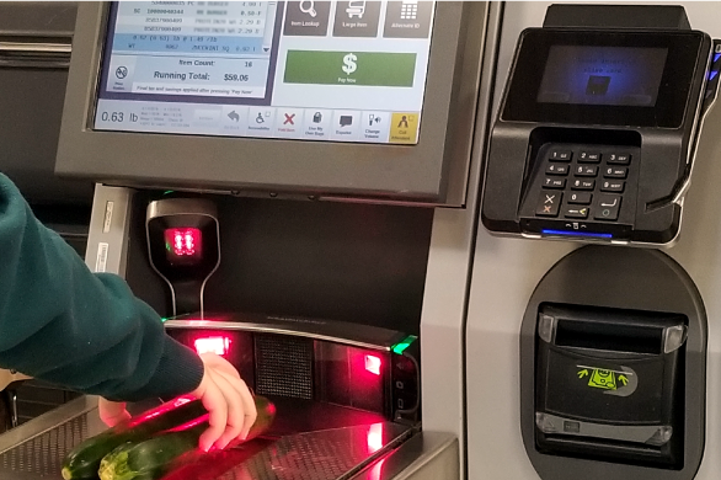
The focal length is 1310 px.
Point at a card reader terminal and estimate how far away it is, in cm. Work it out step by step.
Location: (599, 133)
Edges: (501, 232), (700, 32)
Size in pixels = √((700 − 501)² + (232 − 32)²) = 282 px
True size ≈ 22.7 cm
Distance from the camera = focal length × true size / size in pixels = 1310 × 22.7 / 282 = 105.5 cm
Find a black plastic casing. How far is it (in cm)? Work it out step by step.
Location: (649, 140)
Edges: (486, 170), (695, 136)
Size in pixels = √((695 − 486)² + (170 − 136)²) = 212 px
True size ≈ 17.0 cm
Distance from the camera = focal length × true size / size in pixels = 1310 × 17.0 / 212 = 105.0 cm
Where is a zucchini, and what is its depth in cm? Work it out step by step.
Location: (166, 451)
Edges: (100, 476), (274, 409)
Size in pixels = √((274 − 100)² + (476 − 409)²) = 186 px
True size ≈ 15.1 cm
Distance from the camera = focal length × true size / size in pixels = 1310 × 15.1 / 186 = 106.3 cm
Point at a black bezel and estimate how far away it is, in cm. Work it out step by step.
Location: (602, 112)
Edges: (508, 85), (695, 73)
Size in pixels = √((695 − 508)² + (85 − 73)²) = 187 px
True size ≈ 15.3 cm
Distance from the camera = focal length × true size / size in pixels = 1310 × 15.3 / 187 = 107.2 cm
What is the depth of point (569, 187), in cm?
104.2
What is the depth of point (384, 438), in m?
1.14
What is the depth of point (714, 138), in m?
1.10
